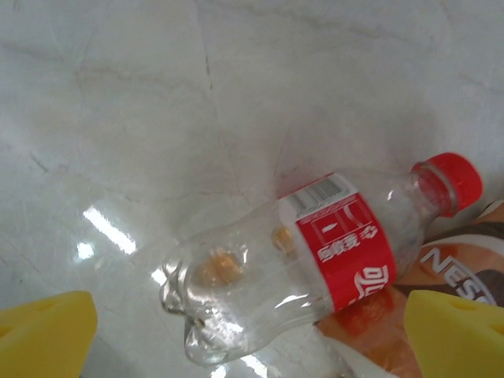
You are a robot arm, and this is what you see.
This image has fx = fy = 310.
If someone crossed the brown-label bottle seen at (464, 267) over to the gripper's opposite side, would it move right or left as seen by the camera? left
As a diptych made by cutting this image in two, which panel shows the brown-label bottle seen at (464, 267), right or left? right
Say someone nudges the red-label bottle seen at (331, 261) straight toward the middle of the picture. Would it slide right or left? left
